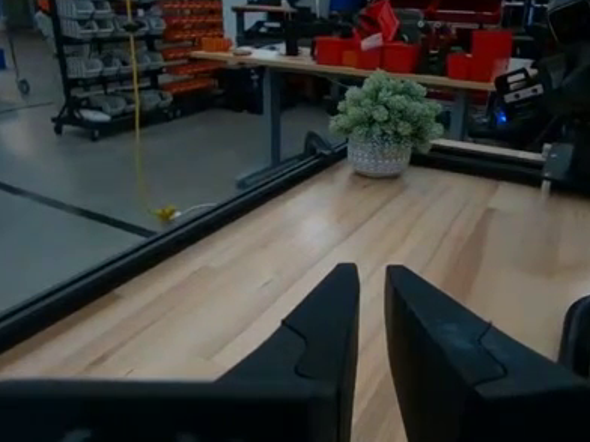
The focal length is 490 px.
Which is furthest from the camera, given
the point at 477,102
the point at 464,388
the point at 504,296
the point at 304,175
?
the point at 477,102

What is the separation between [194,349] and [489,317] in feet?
0.807

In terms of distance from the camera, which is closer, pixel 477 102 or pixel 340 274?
pixel 340 274

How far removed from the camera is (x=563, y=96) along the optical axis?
18.42 inches

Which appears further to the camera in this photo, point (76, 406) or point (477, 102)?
point (477, 102)

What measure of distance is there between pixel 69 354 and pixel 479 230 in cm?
44.4

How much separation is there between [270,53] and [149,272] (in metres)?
3.208

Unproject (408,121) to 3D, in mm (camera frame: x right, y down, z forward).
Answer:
(163, -143, 684)

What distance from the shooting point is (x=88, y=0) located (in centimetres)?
394.8

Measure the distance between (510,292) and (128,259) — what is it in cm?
35.9

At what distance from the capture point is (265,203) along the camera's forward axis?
640 mm

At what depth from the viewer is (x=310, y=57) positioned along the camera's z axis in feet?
10.464

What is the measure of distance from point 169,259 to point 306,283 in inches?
5.51

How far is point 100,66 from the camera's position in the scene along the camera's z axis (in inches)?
162.62

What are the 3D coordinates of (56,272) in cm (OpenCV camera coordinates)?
(-98.8, 21.5, 211.4)

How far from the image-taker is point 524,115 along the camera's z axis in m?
0.513

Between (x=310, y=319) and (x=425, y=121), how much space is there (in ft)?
2.178

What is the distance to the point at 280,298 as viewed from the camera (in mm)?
431

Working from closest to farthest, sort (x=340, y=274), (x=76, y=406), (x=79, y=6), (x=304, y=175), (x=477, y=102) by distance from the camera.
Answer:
(x=76, y=406), (x=340, y=274), (x=304, y=175), (x=477, y=102), (x=79, y=6)

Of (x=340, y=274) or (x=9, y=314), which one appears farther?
(x=9, y=314)

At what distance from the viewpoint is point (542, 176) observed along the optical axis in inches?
27.18

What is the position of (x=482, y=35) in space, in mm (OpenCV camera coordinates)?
(884, -876, 2203)

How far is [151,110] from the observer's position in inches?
181.23
